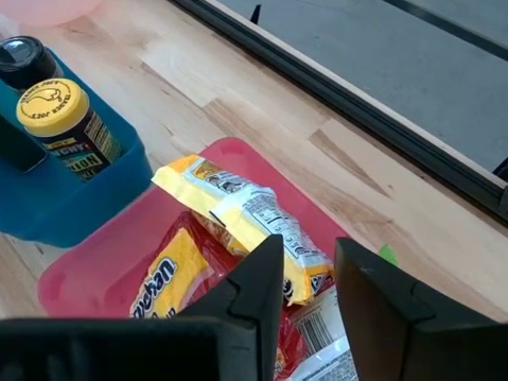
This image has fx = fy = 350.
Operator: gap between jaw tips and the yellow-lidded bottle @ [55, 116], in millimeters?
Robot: 233
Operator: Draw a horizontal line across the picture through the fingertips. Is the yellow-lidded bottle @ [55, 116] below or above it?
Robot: above
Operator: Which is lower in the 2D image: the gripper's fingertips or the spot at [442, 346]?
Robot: the spot at [442, 346]
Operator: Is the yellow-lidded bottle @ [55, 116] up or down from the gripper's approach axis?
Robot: up
